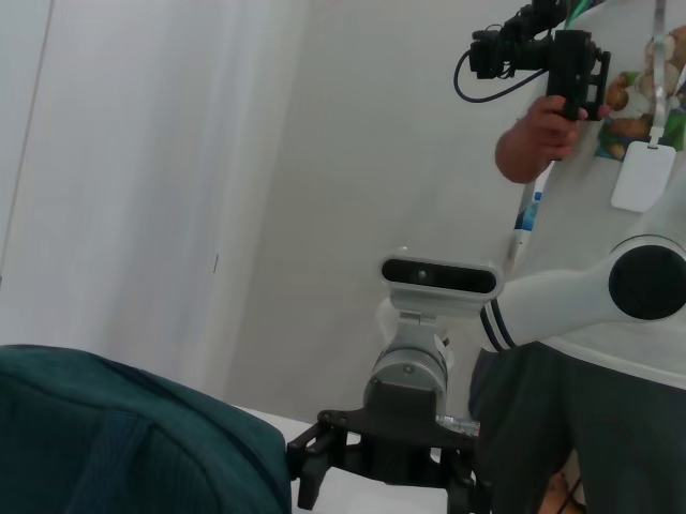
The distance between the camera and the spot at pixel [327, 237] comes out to one hundred eighty-two centimetres.
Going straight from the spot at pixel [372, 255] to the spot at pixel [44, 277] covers one hundred fourteen centimetres.
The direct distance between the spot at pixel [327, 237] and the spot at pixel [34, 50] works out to one hundred twenty-one centimetres.
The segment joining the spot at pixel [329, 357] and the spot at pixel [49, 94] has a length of one hundred twenty-eight centimetres.
